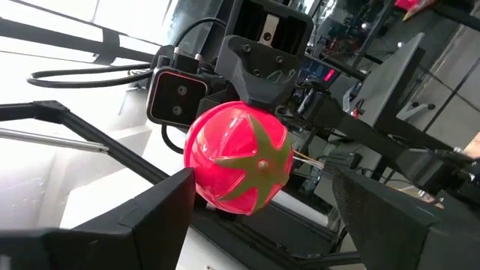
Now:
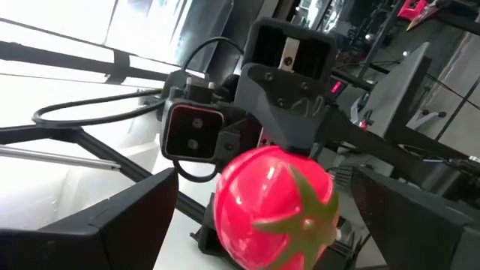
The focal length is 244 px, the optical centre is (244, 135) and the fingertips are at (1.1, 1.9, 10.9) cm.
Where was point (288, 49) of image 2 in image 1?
[268, 25]
